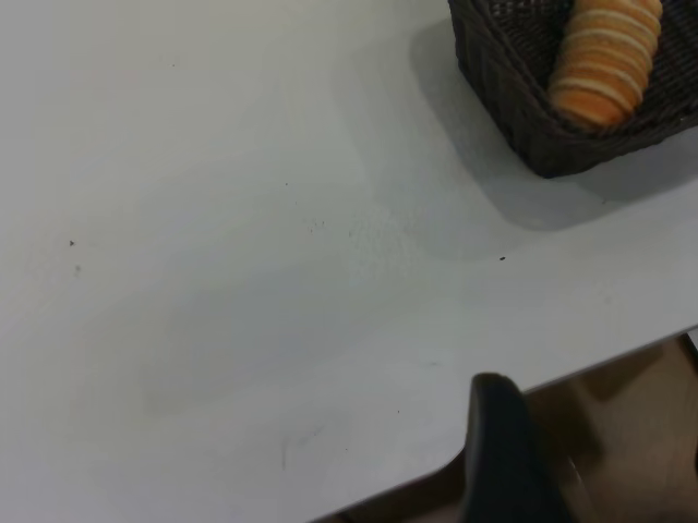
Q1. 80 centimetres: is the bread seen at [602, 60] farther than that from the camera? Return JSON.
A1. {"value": false}

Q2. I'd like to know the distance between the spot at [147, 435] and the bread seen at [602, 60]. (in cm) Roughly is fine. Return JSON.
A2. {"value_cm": 38}

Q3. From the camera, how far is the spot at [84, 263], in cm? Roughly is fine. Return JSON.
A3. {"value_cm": 46}

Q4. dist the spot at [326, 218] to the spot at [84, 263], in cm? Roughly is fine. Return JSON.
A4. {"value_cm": 17}

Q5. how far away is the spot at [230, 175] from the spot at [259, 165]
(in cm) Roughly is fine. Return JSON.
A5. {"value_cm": 2}

